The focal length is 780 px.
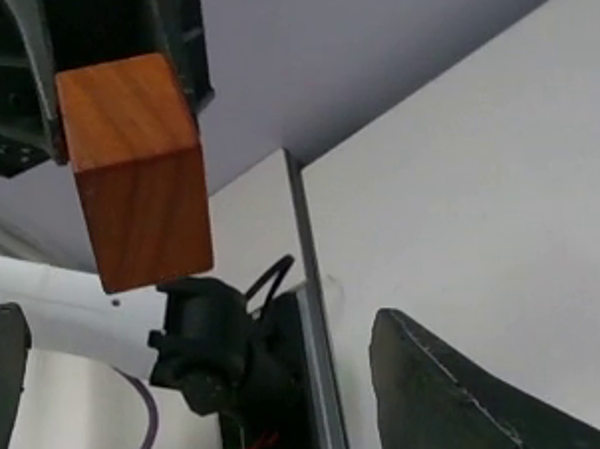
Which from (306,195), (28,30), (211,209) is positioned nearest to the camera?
(28,30)

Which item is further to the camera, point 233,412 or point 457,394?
point 233,412

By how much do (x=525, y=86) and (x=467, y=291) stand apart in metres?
0.195

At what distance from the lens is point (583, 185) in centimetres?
59.7

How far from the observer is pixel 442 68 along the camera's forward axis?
2.674 feet

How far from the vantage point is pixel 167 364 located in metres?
0.562

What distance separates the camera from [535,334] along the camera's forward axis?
21.88 inches

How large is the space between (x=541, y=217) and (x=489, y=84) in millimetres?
165

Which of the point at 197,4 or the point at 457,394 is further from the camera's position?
the point at 197,4

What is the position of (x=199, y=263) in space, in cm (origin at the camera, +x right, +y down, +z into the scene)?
(-2.6, 1.0, 20.0)

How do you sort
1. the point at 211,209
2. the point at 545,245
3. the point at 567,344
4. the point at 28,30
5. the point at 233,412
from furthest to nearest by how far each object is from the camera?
the point at 211,209 → the point at 233,412 → the point at 545,245 → the point at 567,344 → the point at 28,30

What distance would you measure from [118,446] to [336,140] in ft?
1.311

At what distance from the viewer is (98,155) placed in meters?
0.173

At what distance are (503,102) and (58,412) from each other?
1.952ft

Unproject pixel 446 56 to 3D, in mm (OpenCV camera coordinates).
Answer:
(145, -169, 805)

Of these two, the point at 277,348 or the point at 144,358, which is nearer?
the point at 144,358

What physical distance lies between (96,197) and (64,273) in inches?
15.95

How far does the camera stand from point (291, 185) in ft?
2.675

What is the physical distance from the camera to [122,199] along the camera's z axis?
0.585ft

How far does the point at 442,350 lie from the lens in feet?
0.394

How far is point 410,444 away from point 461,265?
0.524 metres

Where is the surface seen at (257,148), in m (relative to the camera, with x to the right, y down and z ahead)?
(-0.049, -0.085, 0.867)

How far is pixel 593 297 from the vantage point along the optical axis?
543 mm
